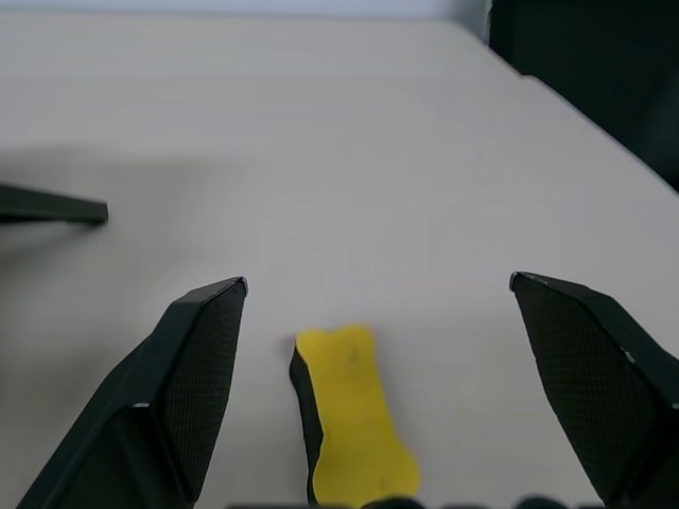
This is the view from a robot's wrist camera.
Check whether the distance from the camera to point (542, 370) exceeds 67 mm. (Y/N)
Y

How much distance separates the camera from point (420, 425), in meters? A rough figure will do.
0.16 m

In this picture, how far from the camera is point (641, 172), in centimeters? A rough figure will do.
31 cm

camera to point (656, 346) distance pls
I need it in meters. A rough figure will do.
0.07 m

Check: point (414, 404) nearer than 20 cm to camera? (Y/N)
Y

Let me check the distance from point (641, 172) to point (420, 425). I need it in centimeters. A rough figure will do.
28 cm

